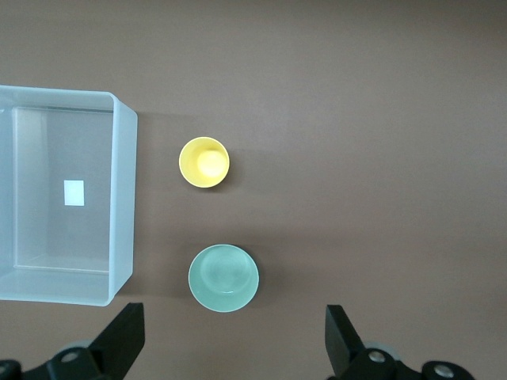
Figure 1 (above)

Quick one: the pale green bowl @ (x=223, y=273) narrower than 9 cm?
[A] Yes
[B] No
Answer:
B
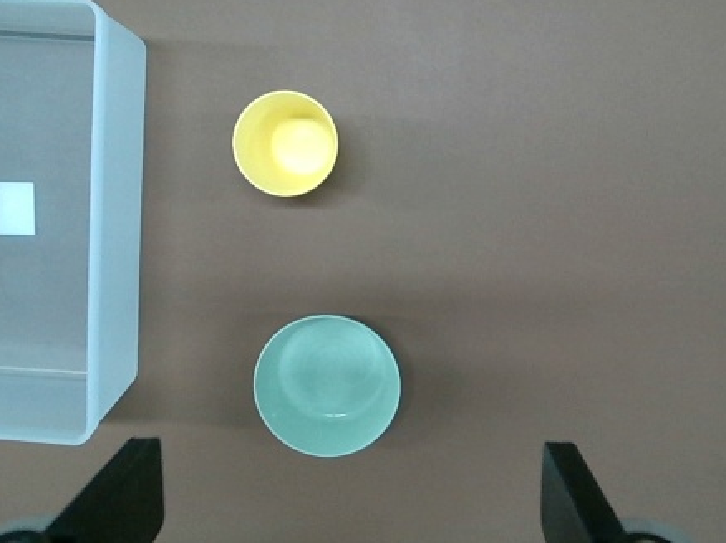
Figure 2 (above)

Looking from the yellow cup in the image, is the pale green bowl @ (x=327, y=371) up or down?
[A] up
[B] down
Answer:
B
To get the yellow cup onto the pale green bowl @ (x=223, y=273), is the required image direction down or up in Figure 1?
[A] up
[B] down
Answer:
B
